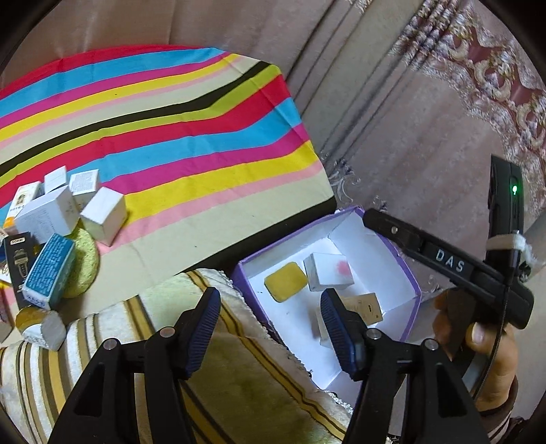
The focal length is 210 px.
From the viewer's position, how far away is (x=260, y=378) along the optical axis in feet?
0.37

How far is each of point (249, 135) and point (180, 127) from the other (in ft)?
0.48

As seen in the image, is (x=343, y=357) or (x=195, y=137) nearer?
(x=343, y=357)

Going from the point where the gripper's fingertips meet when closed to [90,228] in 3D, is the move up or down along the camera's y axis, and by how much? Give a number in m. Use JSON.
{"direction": "up", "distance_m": 0.044}

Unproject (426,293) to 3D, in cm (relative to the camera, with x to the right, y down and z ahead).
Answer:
(83.0, 29.6, 85.4)

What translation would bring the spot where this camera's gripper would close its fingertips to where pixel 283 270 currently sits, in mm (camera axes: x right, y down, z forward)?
(23, 20, 213)

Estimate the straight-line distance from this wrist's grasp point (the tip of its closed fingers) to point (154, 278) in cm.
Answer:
12.6

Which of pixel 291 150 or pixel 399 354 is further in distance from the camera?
pixel 291 150

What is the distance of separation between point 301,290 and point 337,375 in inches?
6.82

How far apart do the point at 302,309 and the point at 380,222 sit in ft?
0.79

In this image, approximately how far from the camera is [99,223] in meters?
0.15

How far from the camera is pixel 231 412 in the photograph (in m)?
0.09

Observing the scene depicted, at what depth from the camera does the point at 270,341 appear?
0.16 m

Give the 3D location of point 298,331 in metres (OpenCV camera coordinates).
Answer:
(0.048, 0.156, 0.322)

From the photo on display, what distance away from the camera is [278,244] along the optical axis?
274mm

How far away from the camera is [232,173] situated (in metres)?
0.32

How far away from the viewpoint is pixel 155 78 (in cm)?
36.9

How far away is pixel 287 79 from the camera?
1.707ft

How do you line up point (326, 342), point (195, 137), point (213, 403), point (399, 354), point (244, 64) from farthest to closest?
point (244, 64)
point (195, 137)
point (326, 342)
point (213, 403)
point (399, 354)

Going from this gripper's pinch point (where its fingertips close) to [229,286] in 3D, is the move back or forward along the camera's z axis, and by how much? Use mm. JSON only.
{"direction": "forward", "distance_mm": 76}

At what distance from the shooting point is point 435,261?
0.10m

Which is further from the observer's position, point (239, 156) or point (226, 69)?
point (226, 69)

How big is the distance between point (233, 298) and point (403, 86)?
3.184 feet

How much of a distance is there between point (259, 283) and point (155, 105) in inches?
17.68

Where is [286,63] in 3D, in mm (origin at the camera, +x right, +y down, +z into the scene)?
(50, -508, 460)

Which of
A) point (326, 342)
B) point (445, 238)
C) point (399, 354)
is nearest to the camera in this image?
point (399, 354)

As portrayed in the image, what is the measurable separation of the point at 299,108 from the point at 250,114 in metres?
0.34
